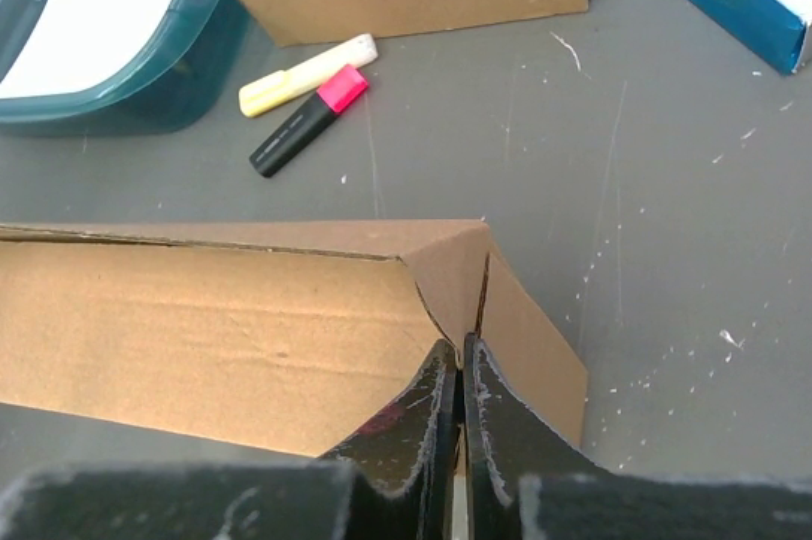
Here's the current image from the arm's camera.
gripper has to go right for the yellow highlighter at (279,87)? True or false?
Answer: false
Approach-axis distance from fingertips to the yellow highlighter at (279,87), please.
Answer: 31.9 centimetres
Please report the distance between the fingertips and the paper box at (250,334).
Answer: 7.0 centimetres
